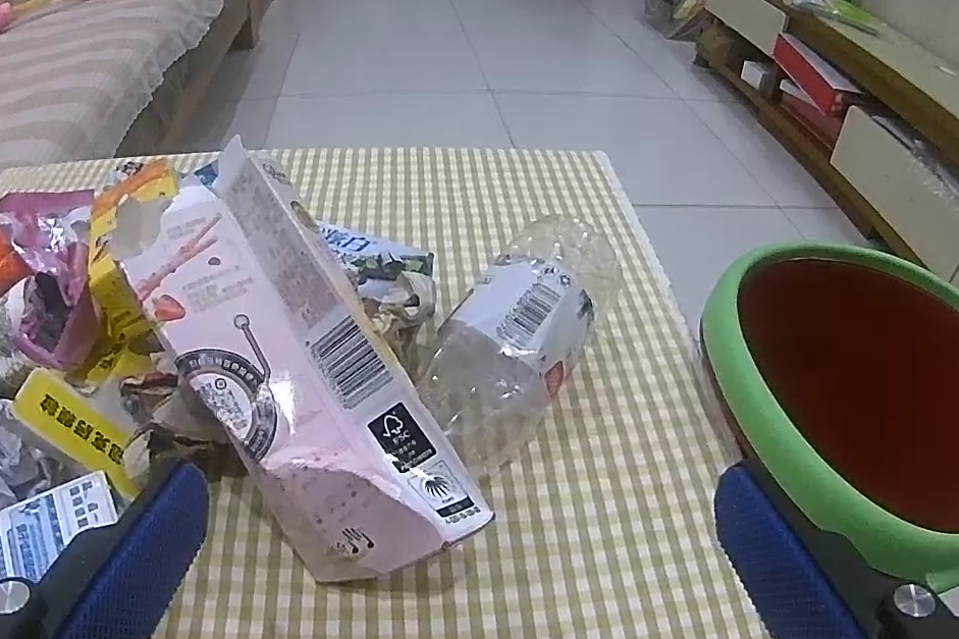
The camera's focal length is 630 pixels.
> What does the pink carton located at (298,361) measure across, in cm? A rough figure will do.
I'd say 6 cm.
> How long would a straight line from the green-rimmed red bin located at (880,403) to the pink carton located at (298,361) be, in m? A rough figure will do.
The distance is about 0.44 m.
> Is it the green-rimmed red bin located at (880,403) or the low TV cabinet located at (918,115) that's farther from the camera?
The low TV cabinet, I'd say.
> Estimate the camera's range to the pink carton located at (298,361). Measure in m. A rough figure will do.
0.21 m from the camera.
